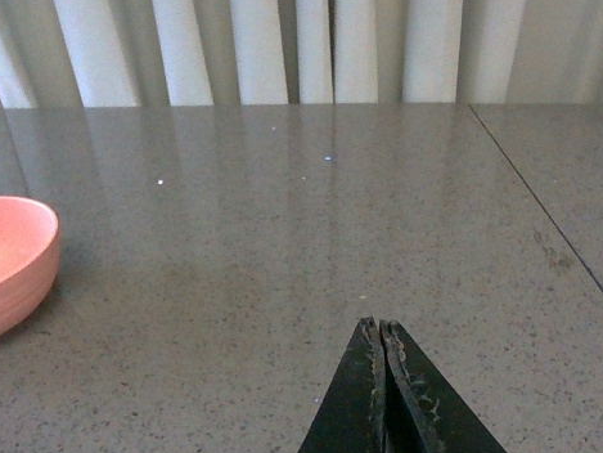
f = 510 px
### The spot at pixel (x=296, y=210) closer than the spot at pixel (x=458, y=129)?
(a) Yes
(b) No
a

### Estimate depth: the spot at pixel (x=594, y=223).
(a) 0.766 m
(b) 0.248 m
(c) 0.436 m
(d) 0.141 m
c

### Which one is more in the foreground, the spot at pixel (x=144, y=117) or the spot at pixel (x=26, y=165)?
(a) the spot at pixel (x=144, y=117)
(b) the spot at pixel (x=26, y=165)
b

